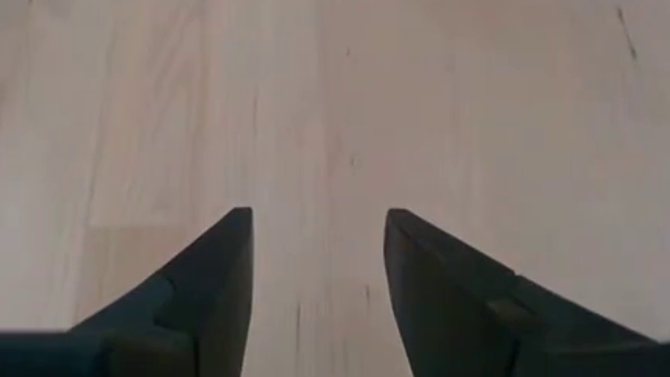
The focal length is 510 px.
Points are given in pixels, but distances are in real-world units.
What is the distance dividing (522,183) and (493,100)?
3.3 centimetres

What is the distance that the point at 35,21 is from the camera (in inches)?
8.44

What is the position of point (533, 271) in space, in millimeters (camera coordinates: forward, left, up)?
(176, -64, -27)

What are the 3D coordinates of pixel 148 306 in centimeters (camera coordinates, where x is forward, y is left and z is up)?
(6.3, 2.4, -1.5)

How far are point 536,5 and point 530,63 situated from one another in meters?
0.026

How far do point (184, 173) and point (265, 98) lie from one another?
4.3 centimetres

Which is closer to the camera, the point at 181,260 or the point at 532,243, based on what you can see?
the point at 181,260

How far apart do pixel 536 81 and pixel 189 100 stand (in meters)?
0.133

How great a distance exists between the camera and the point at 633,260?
17.6cm

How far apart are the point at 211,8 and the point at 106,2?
0.051m

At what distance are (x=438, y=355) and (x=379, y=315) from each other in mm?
90

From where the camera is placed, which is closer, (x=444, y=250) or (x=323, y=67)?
(x=444, y=250)

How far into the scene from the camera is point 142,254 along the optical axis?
0.182 metres

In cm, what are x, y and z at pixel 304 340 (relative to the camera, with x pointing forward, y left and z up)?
(17.2, 1.1, -5.1)

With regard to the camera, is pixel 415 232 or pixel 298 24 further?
pixel 298 24

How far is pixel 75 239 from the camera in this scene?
184mm

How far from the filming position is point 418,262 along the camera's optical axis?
0.090 metres

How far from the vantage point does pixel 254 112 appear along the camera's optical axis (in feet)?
0.644

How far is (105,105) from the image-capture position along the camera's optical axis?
7.88 inches

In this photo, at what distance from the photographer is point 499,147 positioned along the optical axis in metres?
0.188

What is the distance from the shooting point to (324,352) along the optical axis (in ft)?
0.560
